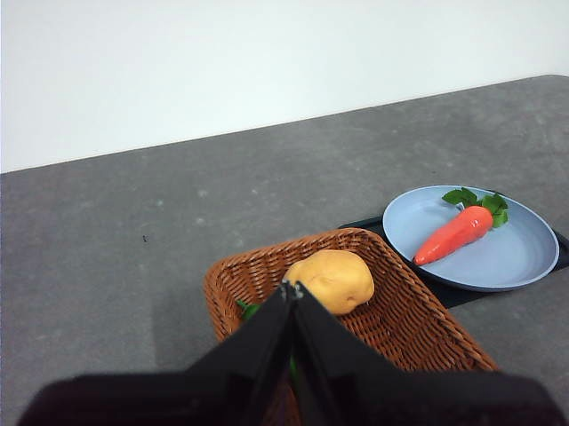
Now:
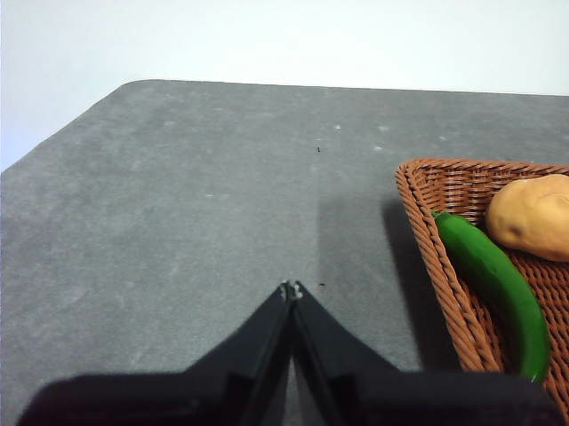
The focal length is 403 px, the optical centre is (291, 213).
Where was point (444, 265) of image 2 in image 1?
hidden
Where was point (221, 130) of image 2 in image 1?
[40, 242]
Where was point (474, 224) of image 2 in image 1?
hidden
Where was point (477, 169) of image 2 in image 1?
[269, 255]
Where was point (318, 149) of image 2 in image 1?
[144, 238]
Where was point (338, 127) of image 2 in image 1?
[160, 202]
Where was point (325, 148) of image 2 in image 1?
[151, 235]
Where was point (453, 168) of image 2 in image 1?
[251, 260]
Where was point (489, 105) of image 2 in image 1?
[290, 138]
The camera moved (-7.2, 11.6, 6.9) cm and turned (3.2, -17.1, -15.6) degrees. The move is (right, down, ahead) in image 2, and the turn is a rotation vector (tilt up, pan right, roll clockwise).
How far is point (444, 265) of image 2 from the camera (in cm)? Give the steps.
In image 1: hidden, so can't triangulate
Depth by eye: about 23.2 cm
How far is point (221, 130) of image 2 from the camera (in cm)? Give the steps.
In image 1: (40, 242)
Lens distortion: small
Corrected for the turn = (40, 242) rotated by (-3.2, 17.1, 15.6) degrees = (181, 214)
Shift in y = 214 - 130 = 84 px
Pixels from centre = 214 - 213 = 1 px
Depth = (focal length * move down - pixels from centre * move ahead) / shift = (403 * 11.6 - 1 * 6.9) / 84 = (4674.8 - 6.9) / 84 = 4667.9 / 84 = 55.6 cm
